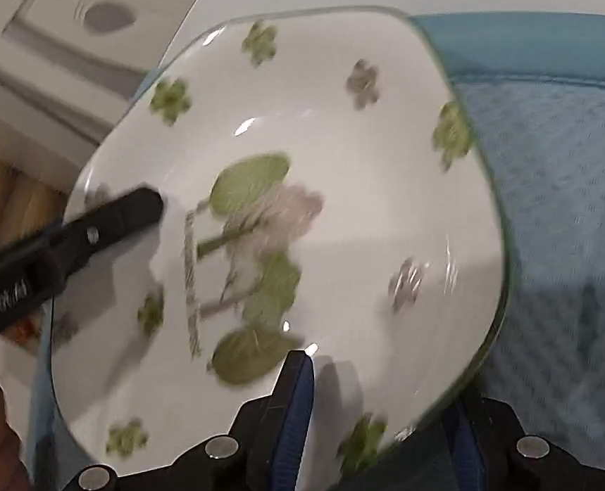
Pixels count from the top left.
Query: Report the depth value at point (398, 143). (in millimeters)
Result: 133 mm
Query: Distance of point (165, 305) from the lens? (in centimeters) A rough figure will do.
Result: 17 cm
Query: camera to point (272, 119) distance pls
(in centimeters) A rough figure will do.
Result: 17 cm
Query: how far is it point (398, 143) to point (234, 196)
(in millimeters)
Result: 70 mm
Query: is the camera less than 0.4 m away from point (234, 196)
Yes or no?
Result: yes
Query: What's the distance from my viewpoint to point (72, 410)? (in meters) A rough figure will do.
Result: 0.16 m
